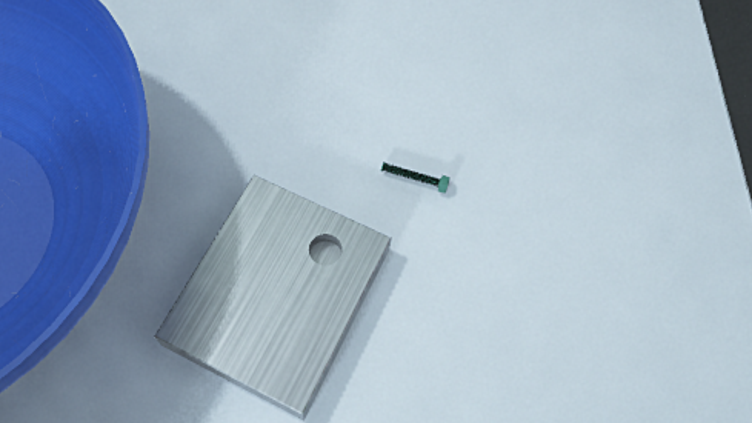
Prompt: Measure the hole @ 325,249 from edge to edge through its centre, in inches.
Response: 0.5 inches

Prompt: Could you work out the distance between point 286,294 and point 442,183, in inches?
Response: 2.8 inches

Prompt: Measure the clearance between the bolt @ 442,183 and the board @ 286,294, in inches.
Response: 1.0 inches

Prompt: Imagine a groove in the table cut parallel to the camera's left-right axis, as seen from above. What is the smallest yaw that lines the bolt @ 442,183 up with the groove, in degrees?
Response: 17 deg

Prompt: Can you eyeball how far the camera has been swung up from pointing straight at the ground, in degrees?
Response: 24 deg

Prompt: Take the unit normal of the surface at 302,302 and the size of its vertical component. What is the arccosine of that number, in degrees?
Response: 0 deg

